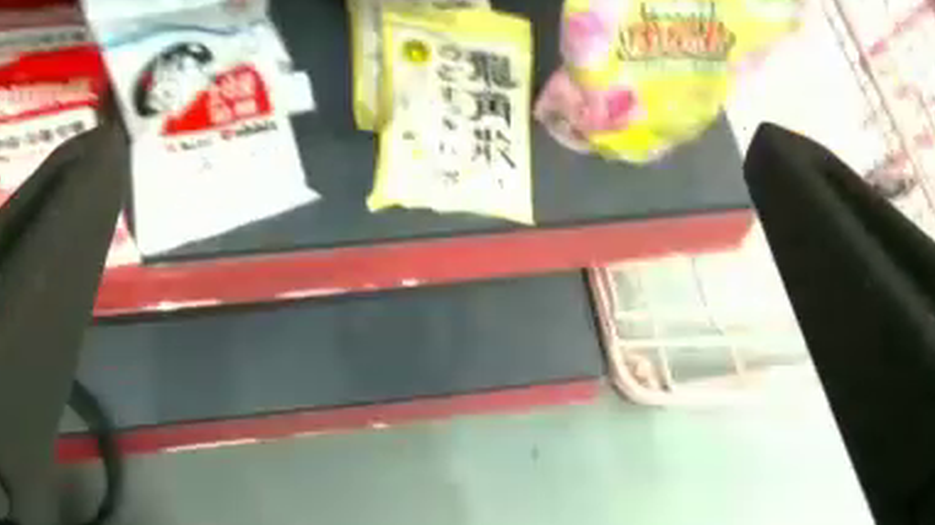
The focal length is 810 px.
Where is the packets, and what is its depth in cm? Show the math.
Pixel: (190, 82)
Endpoints: (122, 110), (295, 72)
Apparent size = √((295 - 122)² + (110 - 72)²) = 177 px
True size ≈ 13.6 cm
Distance = focal length · true size / apparent size = 810 · 13.6 / 177 = 62.2 cm
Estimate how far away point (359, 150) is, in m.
0.659
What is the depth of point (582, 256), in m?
0.694
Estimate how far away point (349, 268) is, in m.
0.645
